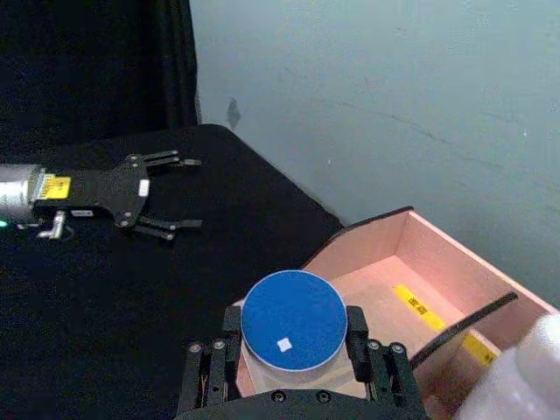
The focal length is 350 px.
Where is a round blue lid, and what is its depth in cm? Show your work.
Pixel: (294, 318)
Edges: (241, 321), (346, 321)
Apparent span = 346 - 241 = 105 px
True span: about 4.6 cm
Distance = focal length * true span / apparent span = 350 * 4.6 / 105 = 15.3 cm
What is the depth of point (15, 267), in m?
0.425
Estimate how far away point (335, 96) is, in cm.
47.6
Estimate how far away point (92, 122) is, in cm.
82.9
